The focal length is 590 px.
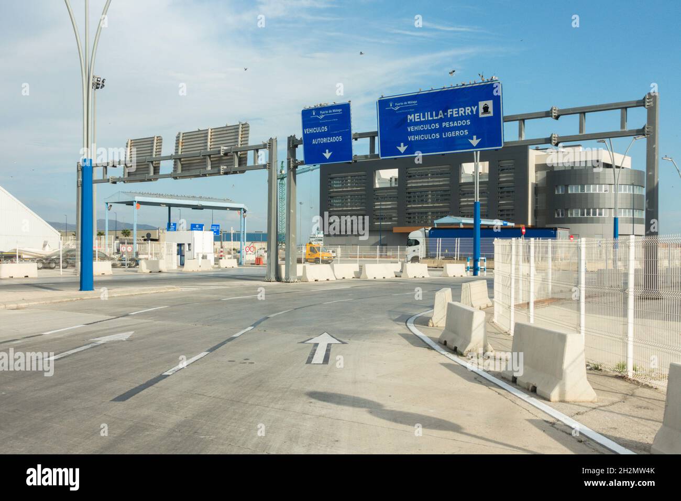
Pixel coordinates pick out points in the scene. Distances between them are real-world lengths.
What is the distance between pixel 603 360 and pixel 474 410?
4043 mm

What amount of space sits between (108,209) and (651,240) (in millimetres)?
68064

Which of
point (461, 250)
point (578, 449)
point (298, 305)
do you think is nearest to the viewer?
point (578, 449)

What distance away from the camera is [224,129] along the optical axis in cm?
3178

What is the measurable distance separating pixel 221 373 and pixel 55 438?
3.38 m

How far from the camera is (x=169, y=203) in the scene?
67562 millimetres

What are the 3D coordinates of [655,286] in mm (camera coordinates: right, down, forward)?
(4460, 516, 8414)

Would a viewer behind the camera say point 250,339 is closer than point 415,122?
Yes

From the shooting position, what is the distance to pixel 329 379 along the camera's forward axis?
27.9ft

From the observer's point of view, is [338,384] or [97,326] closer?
[338,384]

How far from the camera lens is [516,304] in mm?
14117

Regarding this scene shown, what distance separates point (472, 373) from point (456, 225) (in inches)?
2346

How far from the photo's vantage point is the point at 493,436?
18.9 feet

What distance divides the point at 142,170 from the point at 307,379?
30.2m

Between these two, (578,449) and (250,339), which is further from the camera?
(250,339)

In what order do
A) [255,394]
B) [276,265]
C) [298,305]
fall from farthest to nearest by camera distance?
[276,265] → [298,305] → [255,394]

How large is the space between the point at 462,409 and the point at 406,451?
70.6 inches

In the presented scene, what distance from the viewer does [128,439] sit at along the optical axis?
18.1 feet

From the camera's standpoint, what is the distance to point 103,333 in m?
12.8

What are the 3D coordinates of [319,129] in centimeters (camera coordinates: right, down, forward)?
(-102, -585, 2862)

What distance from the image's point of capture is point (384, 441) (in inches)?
219

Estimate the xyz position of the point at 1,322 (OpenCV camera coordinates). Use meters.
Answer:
(-8.24, 1.75, 14.45)

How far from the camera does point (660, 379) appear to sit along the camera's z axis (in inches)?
349
